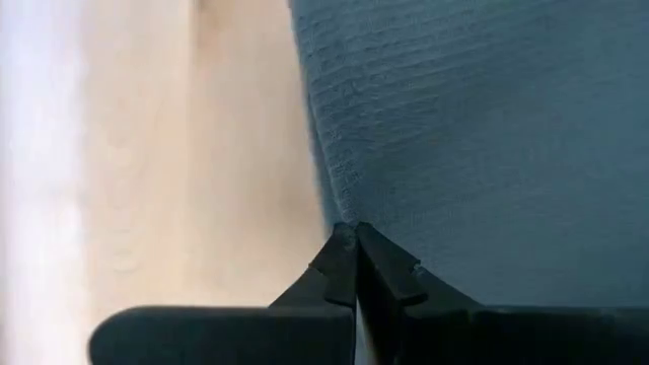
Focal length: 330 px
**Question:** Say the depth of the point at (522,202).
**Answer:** roughly 12.1 cm

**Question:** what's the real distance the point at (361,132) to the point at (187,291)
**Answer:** roughly 10.0 cm

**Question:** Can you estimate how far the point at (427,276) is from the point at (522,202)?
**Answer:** roughly 7.4 cm

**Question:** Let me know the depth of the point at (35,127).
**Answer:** roughly 13.7 cm

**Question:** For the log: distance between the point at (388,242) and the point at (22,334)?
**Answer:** roughly 18.0 cm

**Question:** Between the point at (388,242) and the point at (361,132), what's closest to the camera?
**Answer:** the point at (388,242)

